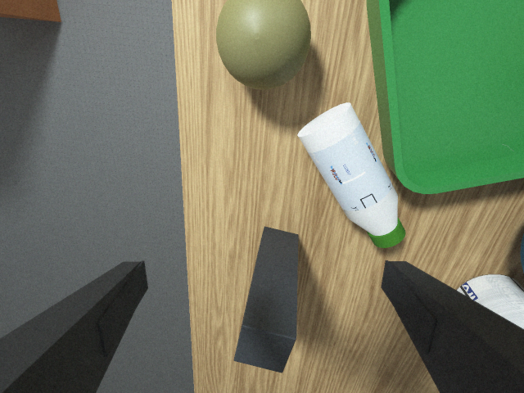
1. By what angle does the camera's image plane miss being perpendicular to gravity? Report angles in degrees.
28
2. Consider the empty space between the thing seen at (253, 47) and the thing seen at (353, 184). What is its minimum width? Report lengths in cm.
3.9
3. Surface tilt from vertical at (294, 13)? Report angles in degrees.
40
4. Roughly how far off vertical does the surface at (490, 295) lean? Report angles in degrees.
0
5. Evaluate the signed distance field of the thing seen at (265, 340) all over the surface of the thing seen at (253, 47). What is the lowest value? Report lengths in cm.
14.0
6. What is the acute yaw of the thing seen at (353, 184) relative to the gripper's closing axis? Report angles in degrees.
56
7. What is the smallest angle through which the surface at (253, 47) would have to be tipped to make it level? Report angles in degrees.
10
